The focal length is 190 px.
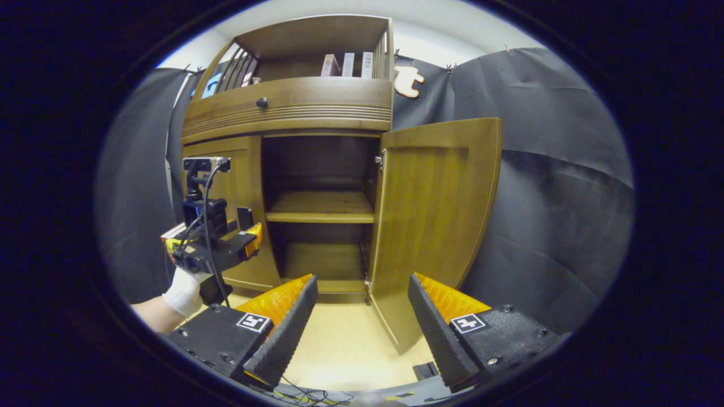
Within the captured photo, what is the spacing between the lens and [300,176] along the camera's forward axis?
2.031ft

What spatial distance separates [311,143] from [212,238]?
51.4cm

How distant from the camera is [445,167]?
0.190m

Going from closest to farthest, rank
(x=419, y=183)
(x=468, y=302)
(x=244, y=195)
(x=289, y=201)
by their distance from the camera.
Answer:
(x=468, y=302) → (x=419, y=183) → (x=244, y=195) → (x=289, y=201)

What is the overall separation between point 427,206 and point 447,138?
0.336 feet

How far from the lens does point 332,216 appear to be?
400 millimetres

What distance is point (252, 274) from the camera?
0.435 m

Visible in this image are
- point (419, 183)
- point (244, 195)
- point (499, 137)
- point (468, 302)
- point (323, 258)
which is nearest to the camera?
point (468, 302)

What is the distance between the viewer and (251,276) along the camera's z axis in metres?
0.437

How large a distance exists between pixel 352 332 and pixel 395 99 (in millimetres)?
1205

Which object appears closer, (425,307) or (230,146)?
(425,307)

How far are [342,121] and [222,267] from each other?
0.352 m

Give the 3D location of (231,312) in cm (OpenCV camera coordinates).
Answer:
(-7.5, 6.7, 6.4)

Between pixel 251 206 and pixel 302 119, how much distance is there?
246mm

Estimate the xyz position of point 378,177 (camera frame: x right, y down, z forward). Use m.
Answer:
(0.032, -0.073, 0.375)

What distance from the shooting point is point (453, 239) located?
0.183 metres

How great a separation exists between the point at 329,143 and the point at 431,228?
51.5cm

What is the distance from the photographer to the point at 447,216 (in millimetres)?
194

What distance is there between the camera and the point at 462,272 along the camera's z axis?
16.4 centimetres

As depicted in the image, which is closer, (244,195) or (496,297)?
(244,195)

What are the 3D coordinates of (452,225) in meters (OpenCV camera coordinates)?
(0.100, 0.022, 0.186)

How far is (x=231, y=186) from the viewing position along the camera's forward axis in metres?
0.333

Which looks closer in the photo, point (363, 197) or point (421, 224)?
point (421, 224)
